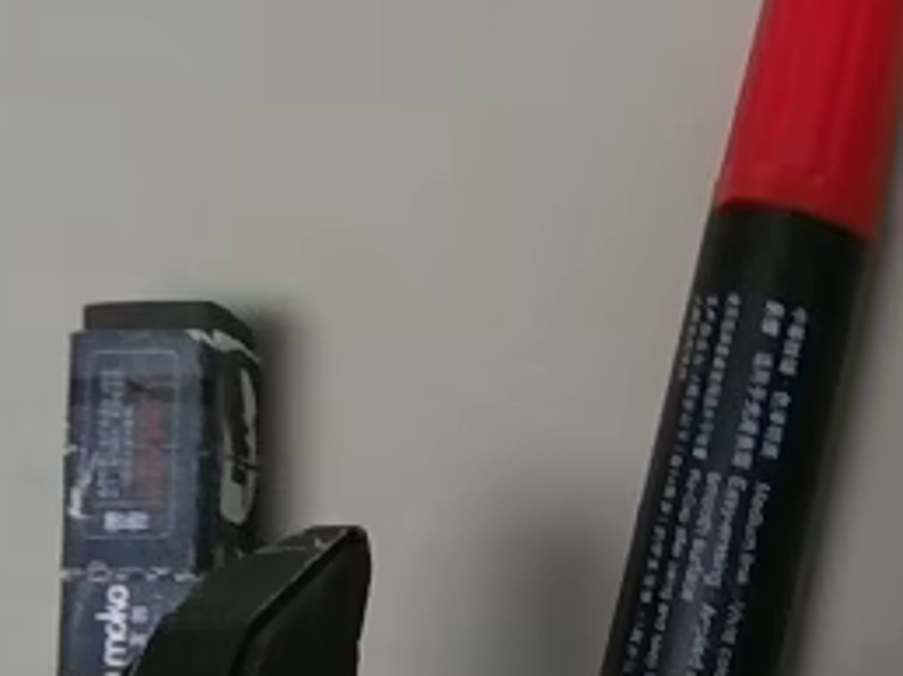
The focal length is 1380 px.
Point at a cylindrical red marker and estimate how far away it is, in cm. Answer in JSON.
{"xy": [719, 569], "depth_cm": 13.6}
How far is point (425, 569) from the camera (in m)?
0.152
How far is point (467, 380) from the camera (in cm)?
15.3
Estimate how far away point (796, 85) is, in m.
0.140
